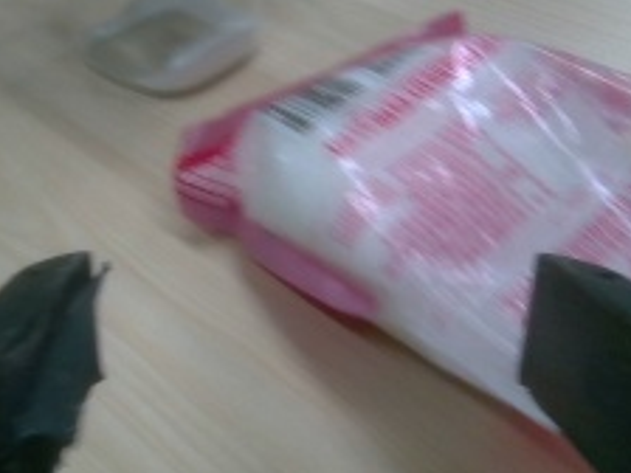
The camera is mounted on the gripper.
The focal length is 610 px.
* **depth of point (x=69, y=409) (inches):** 3.1
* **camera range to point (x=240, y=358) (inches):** 6.9
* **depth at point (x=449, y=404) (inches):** 6.8
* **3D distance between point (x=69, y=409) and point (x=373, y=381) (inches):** 4.3
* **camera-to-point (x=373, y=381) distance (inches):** 6.9
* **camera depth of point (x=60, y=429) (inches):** 2.9
